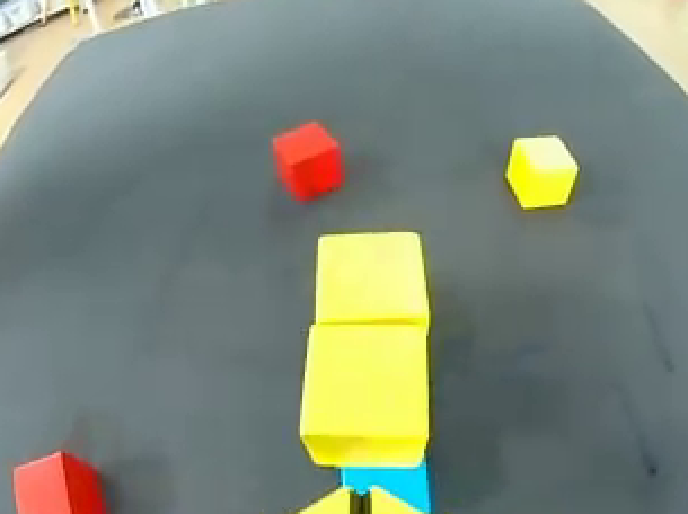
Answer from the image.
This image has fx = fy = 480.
Which fits the blank to make this true, closer to or farther from: 'the yellow cube at (366, 370) is ___ the camera than the red cube at (310, 156)'?
Answer: Closer to
Using a camera frame where z increases straight out from the lens, is the z value of the yellow cube at (366, 370) larger than that of the red cube at (310, 156)?
Answer: No
